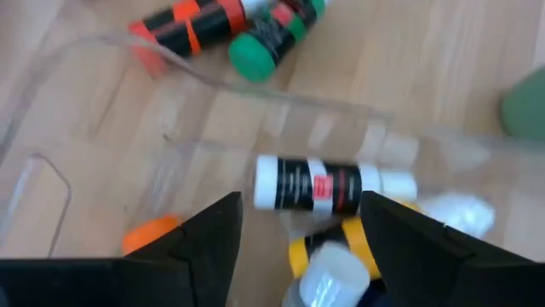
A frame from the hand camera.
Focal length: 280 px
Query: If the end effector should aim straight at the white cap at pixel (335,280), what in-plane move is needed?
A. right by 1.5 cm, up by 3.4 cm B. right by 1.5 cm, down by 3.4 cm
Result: B.
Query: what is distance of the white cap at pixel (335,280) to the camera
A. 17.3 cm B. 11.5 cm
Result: B.
